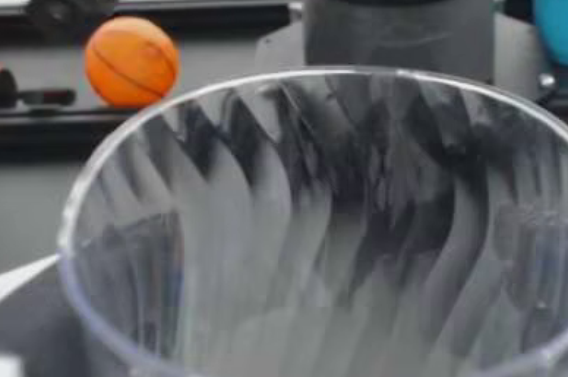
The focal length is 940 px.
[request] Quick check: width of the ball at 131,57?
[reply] About 0.061m, judging by the image.
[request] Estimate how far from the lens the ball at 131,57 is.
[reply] I'd say 0.622m.
